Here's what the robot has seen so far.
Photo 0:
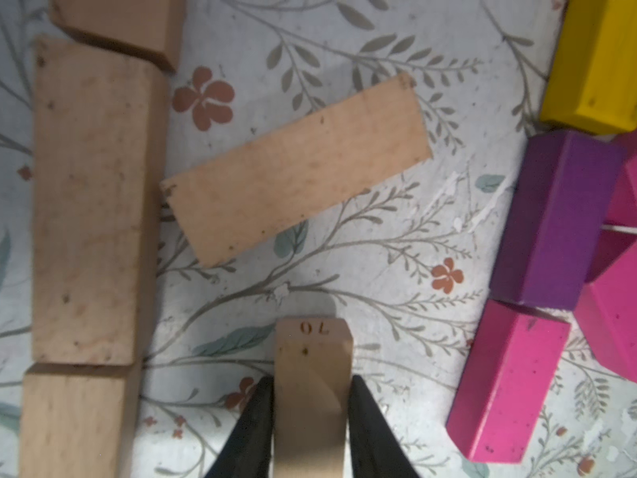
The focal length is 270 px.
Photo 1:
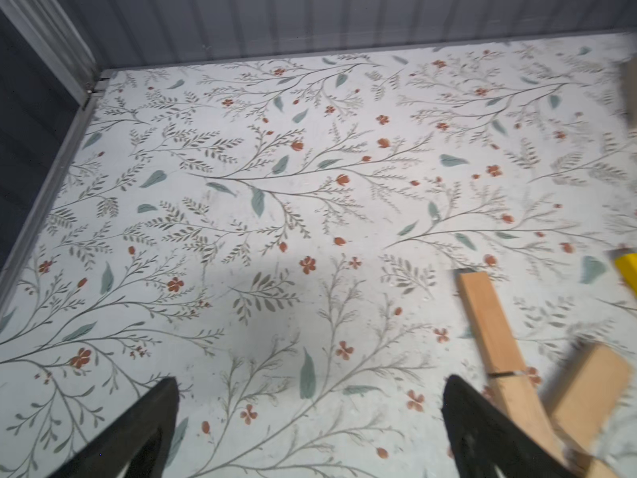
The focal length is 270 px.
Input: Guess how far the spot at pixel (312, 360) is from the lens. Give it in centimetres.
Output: 22.0 cm
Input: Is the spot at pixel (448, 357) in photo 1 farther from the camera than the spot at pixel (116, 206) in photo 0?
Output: yep
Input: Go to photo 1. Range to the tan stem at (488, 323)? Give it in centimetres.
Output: 22.1 cm
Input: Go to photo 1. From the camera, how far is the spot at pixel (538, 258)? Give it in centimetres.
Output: 26.1 cm
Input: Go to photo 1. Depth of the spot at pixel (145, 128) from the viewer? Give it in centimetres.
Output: 34.6 cm
